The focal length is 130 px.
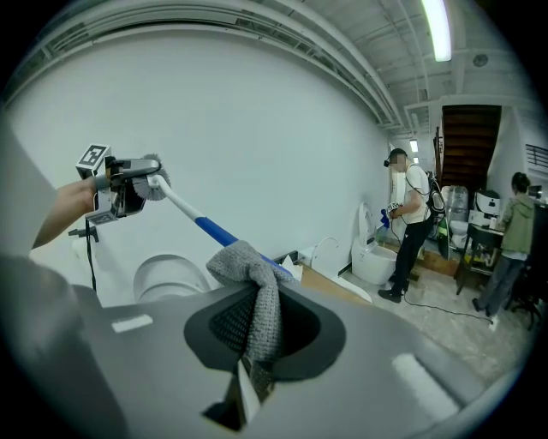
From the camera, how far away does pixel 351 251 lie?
157.2cm

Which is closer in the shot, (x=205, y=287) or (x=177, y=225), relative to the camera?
(x=205, y=287)

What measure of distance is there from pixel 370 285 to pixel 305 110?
2104 mm

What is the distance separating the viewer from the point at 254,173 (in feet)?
2.58

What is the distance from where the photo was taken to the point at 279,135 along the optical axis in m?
0.84

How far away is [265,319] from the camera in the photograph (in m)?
0.07

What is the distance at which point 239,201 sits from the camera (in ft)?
2.48

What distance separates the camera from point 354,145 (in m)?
1.37

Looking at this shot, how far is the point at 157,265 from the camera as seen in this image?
411mm

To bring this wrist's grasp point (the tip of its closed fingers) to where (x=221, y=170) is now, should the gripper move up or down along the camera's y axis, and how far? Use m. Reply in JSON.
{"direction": "up", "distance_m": 0.312}

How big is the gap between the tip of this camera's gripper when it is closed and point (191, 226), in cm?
68.4

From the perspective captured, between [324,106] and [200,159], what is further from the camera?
[324,106]

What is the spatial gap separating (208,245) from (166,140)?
24.56 inches

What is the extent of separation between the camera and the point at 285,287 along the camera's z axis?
9.1cm

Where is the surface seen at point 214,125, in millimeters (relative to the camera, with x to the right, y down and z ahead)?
(-331, -522, 623)

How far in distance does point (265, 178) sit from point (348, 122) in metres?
1.46

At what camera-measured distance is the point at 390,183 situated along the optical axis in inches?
90.38

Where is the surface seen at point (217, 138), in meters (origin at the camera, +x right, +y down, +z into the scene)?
(-0.309, -0.444, 0.645)

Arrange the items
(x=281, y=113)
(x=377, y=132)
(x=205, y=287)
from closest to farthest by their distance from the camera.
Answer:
(x=205, y=287)
(x=281, y=113)
(x=377, y=132)

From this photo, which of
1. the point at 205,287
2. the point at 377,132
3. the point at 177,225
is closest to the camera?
the point at 205,287

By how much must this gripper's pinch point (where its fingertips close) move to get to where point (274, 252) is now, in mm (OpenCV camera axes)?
(24, 210, 813)

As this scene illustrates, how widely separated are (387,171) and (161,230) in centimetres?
357.1

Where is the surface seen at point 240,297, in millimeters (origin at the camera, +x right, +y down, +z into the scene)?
(-20, 52, 74)

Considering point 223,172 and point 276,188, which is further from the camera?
point 276,188

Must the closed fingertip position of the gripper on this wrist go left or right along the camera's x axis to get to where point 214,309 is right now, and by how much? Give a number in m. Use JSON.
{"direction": "left", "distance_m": 0.024}

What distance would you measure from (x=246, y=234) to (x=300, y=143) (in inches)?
31.66

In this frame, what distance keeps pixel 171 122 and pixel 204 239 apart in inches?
26.77
